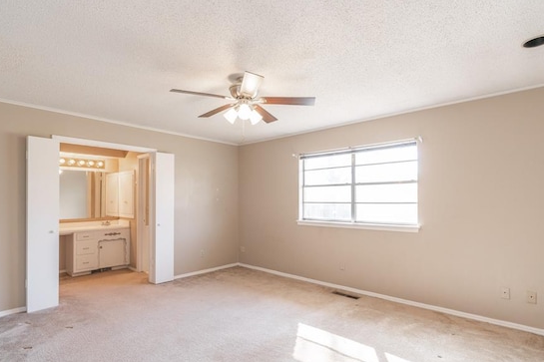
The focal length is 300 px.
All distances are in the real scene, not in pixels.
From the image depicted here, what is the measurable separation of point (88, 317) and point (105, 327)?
0.42 m

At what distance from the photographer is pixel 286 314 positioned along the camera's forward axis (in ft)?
11.7

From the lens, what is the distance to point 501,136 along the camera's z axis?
3335mm

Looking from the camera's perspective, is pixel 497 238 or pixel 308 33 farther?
pixel 497 238

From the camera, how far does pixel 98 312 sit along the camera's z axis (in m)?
3.53

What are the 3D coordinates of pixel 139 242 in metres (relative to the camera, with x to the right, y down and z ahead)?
(-2.53, 1.18, 5.63)

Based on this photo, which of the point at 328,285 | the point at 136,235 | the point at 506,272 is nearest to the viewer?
the point at 506,272

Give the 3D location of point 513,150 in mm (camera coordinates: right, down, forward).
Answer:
(2554, -325, 3263)

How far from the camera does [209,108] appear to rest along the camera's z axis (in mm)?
3818

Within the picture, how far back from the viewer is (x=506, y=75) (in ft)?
9.45

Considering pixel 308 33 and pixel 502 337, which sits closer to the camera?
pixel 308 33

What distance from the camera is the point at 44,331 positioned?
9.87 feet

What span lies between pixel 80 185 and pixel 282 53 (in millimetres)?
5368

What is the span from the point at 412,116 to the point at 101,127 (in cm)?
432

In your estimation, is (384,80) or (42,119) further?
(42,119)

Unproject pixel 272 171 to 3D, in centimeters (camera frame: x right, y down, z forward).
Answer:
(1, -18, 558)

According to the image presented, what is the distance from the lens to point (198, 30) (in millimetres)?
2052

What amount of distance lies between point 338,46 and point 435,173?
2316 mm

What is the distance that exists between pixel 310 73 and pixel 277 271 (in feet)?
12.3

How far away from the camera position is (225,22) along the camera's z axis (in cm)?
197

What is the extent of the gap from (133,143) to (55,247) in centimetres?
180

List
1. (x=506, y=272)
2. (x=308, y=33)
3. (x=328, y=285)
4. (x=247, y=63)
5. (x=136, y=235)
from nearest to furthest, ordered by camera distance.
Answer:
(x=308, y=33) < (x=247, y=63) < (x=506, y=272) < (x=328, y=285) < (x=136, y=235)

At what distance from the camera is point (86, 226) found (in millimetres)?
5691
